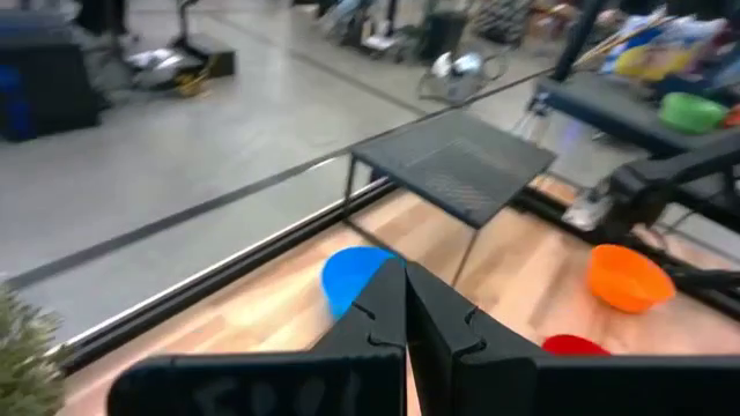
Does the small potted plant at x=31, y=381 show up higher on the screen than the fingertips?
No.
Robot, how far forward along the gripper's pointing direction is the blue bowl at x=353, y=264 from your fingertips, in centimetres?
Approximately 33.7 cm.
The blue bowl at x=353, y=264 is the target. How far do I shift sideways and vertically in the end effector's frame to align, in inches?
1.5 in left, 6.9 in down.
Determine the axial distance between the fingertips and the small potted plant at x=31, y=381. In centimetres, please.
Approximately 10.6 cm.
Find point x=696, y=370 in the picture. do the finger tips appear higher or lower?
Higher.
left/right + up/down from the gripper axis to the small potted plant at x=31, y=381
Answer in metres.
0.249 m left, 0.145 m down.
